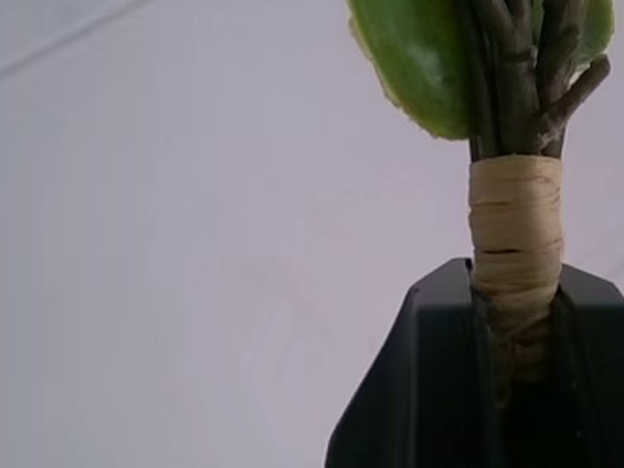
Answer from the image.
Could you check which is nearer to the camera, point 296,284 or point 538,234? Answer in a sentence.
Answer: Point 538,234 is the nearer one.
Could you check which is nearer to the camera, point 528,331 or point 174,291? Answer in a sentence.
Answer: Point 528,331 is the nearer one.
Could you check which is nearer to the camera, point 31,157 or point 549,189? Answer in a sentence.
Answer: Point 549,189 is the nearer one.
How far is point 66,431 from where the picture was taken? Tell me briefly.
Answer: Roughly 49.6 centimetres from the viewpoint.
